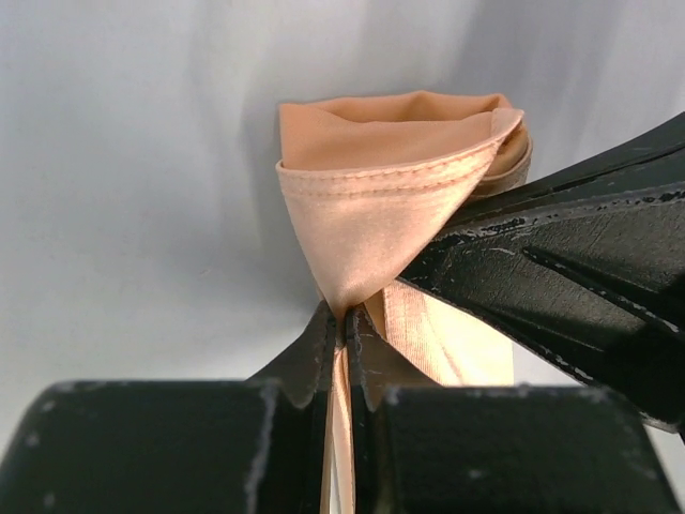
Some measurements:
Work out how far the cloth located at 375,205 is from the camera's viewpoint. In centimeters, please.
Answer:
Somewhere near 10 cm.
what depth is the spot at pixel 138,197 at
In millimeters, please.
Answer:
The spot at pixel 138,197 sits about 110 mm away.
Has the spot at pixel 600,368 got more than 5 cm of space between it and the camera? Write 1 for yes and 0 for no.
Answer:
1
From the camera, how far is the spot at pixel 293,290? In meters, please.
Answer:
I'd estimate 0.14 m.
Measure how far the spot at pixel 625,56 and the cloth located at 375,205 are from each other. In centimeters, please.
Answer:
Somewhere around 15 cm.
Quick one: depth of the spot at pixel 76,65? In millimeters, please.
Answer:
Maybe 96 mm.
